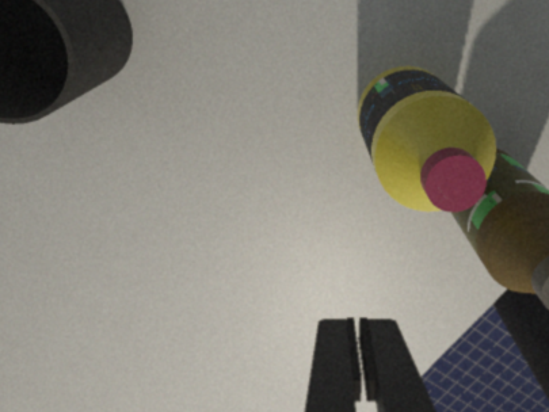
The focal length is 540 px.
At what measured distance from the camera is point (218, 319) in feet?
1.530

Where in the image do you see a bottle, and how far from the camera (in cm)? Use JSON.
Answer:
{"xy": [426, 141], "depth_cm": 27.3}

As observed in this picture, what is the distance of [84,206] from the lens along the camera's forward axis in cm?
42.9

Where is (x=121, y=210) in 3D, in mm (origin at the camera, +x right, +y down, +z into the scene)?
(-117, 3, 429)

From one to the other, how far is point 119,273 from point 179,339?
7.8 cm

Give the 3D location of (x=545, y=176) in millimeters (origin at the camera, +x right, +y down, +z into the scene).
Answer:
(210, -22, 403)

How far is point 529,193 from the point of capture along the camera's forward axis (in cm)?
31.2

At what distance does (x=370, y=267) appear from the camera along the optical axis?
17.36 inches

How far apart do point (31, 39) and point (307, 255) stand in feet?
0.821

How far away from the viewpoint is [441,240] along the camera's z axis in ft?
1.405

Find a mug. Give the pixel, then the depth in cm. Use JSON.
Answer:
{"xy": [22, 44], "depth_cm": 36.8}

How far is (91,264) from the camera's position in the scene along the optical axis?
450 millimetres

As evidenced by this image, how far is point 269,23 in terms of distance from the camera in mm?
367

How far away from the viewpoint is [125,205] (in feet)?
1.401
